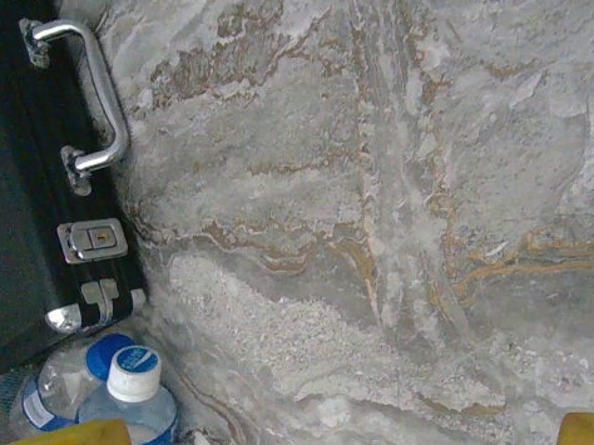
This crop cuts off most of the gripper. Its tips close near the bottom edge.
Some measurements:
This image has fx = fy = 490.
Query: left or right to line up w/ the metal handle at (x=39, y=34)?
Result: Left
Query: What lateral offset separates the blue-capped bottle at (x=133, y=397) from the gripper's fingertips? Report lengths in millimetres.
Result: Left by 124 millimetres
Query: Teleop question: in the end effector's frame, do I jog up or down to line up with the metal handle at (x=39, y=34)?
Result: Up
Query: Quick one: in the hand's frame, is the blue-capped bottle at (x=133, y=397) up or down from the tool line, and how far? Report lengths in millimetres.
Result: Down by 130 millimetres
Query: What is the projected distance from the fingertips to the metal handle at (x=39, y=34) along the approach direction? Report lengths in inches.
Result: 11.3 inches
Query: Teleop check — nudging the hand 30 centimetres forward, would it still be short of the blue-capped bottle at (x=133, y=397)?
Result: No
